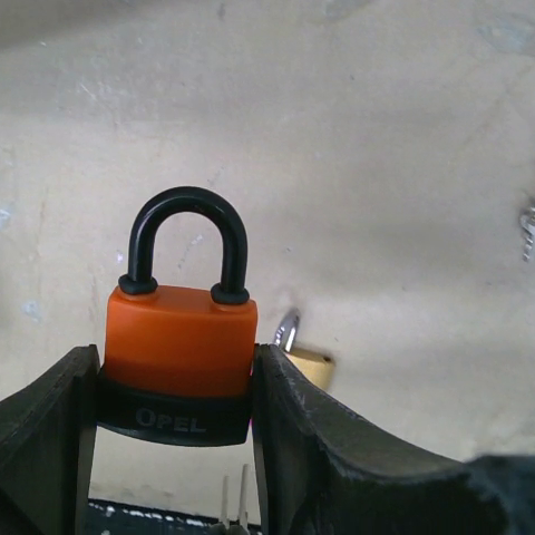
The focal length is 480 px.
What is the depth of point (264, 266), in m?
0.30
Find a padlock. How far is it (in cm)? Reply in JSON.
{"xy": [173, 400], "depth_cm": 12.9}
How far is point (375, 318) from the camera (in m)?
0.30
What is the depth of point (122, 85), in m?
0.27
